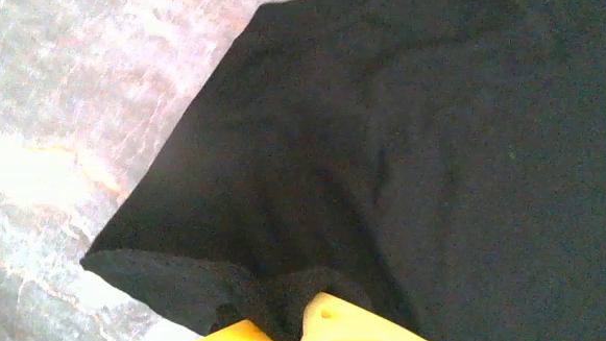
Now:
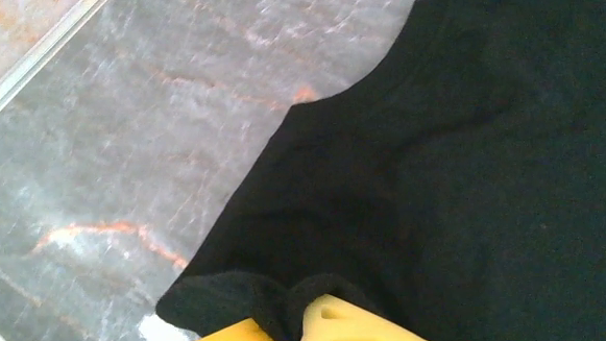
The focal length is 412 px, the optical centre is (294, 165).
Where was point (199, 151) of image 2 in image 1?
[155, 72]
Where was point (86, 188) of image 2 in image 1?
[15, 103]
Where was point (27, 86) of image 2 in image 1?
out of view
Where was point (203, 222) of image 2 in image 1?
[155, 152]
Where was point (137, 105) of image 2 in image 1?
[82, 11]
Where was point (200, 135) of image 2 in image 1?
[157, 53]
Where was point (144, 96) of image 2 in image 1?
[92, 1]
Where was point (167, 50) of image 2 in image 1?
out of view
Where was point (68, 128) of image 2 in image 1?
out of view
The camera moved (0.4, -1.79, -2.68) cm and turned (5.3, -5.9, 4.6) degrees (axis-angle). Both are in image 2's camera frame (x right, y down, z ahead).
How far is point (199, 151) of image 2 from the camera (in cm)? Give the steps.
In image 1: (155, 72)
Lens distortion: small
Corrected for the turn = (155, 72) rotated by (-5.3, 5.9, -4.6) degrees = (197, 123)
Parallax in y = 123 - 151 = -28 px
Pixels from centre = 123 - 165 = -42 px
Depth = (focal length * move down - pixels from centre * move ahead) / parallax = (412 * (-1.79) - (-42) * (-2.68)) / (-28) = (-737.48 - 112.56) / (-28) = -850.04 / (-28) = 30.4 cm
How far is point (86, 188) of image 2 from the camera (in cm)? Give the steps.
In image 1: (15, 103)
Lens distortion: small
Corrected for the turn = (15, 103) rotated by (-5.3, 5.9, -4.6) degrees = (72, 163)
Parallax in y = 163 - 188 = -25 px
Pixels from centre = 163 - 165 = -2 px
Depth = (focal length * move down - pixels from centre * move ahead) / parallax = (412 * (-1.79) - (-2) * (-2.68)) / (-25) = (-737.48 - 5.36) / (-25) = -742.84 / (-25) = 29.7 cm
